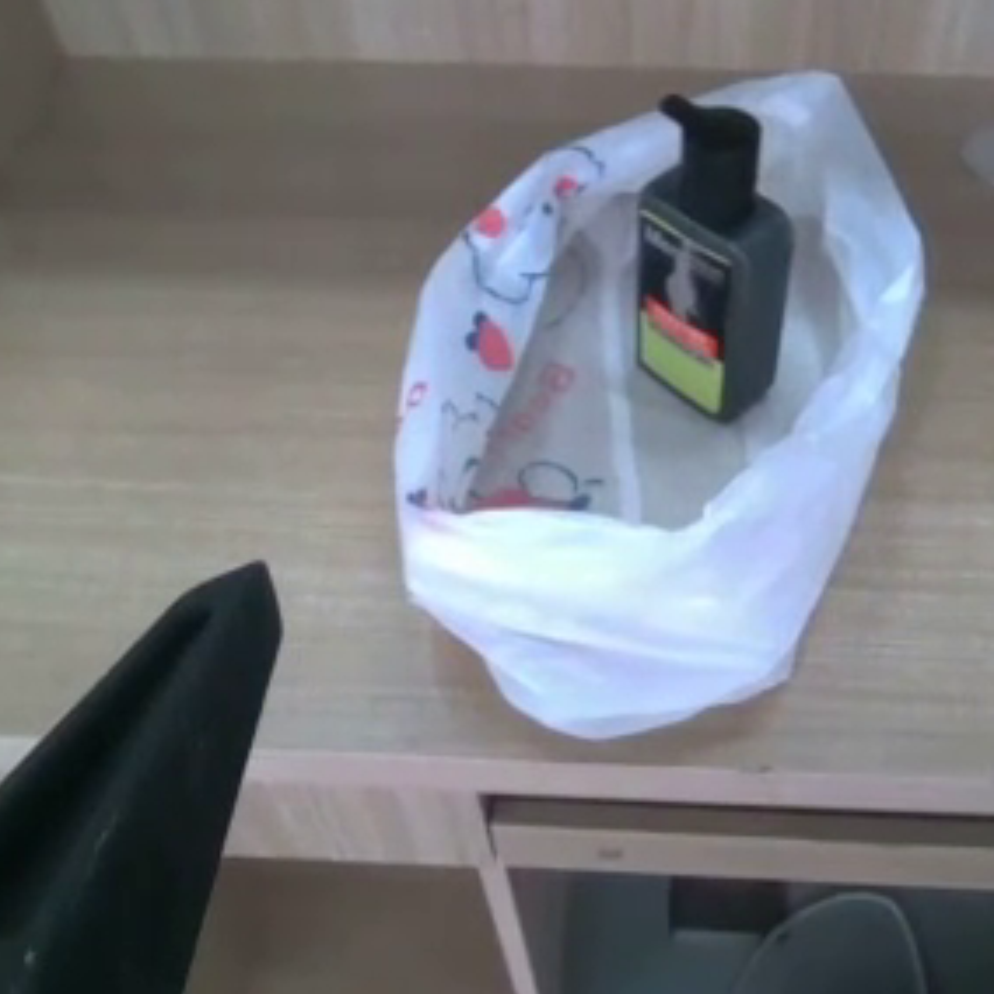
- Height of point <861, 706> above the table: 0 in
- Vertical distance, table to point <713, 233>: 4 in
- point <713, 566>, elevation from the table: 3 in
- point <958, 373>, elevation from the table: 0 in
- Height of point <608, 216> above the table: 1 in
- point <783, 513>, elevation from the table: 3 in
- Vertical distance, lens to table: 16 in
